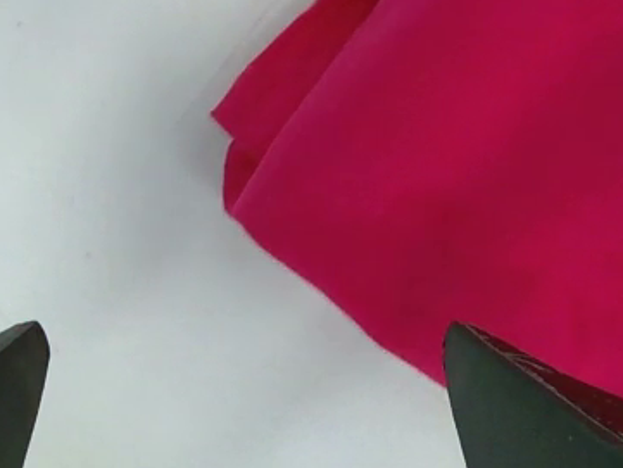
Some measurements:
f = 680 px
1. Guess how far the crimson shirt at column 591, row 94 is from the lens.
Approximately 18.7 centimeters.
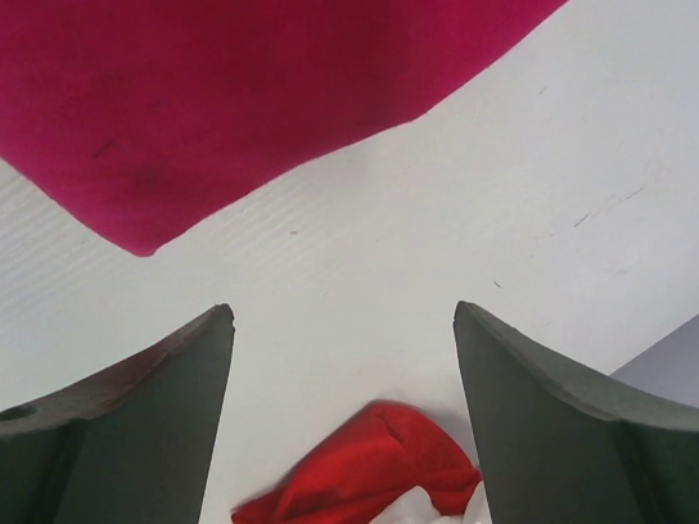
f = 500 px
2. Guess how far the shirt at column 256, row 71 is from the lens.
Approximately 12.7 centimeters.
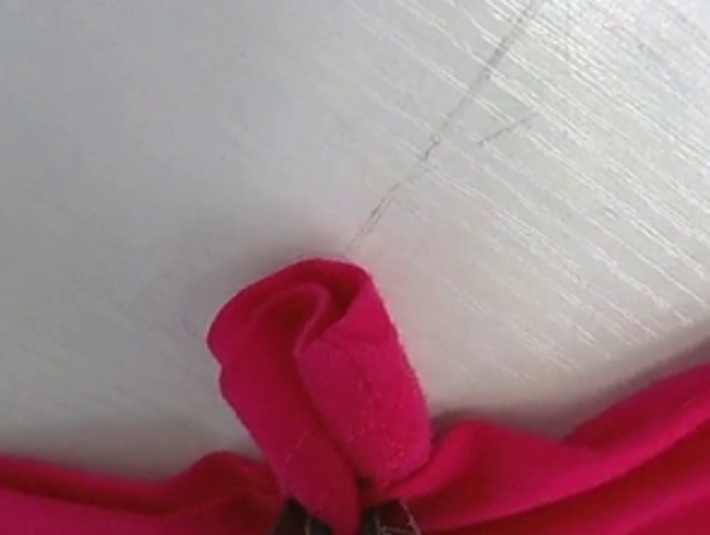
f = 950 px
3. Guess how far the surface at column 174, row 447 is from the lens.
Approximately 14.4 centimeters.
